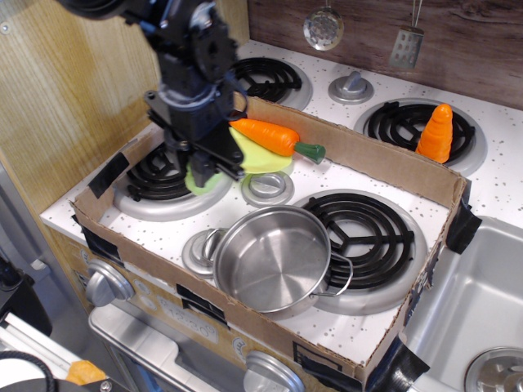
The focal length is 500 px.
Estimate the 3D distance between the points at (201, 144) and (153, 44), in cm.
8.4
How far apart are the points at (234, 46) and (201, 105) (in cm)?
4.6
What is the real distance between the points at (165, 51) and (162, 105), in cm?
8.4
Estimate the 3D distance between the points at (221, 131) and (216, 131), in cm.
0.4
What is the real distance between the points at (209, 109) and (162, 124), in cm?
6.6
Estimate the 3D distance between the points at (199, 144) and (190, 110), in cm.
3.6
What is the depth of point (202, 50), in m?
0.297
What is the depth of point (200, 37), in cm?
28.8
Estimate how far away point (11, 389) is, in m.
0.273
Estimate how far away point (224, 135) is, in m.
0.380
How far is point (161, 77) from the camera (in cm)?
34.8
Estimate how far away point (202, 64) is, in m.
0.305
